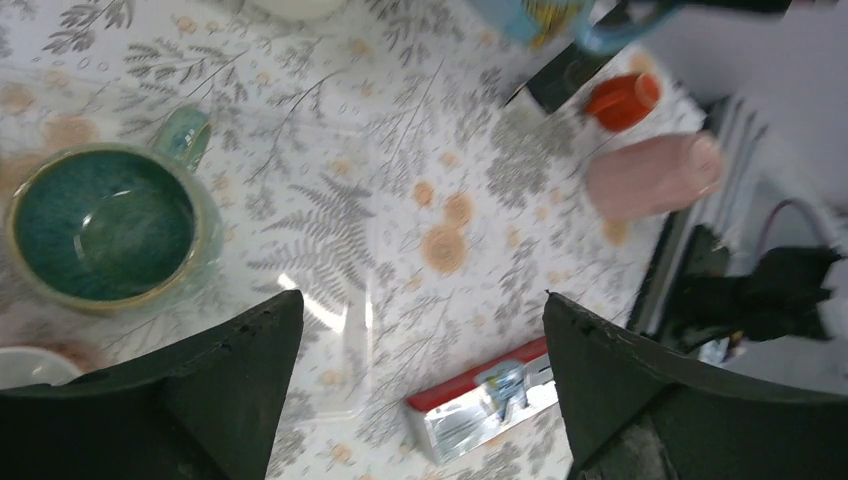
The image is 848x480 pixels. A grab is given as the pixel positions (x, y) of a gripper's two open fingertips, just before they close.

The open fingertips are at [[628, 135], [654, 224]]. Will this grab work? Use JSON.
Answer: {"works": false, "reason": "misses"}

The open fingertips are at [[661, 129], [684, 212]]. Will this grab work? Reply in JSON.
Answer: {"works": true}

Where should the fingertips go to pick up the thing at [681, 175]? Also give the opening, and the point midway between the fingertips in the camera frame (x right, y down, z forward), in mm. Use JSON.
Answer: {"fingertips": [[658, 128], [681, 215]], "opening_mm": 90, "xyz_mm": [245, -73, 429]}

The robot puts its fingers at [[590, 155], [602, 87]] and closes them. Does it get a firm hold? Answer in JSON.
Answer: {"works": false, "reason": "slips"}

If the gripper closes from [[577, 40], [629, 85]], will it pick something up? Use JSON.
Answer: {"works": false, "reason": "finger_hits_object"}

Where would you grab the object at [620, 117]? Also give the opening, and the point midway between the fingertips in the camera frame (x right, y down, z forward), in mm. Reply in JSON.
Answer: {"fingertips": [[598, 78], [647, 122]], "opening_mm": 82, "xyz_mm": [225, -163, 486]}

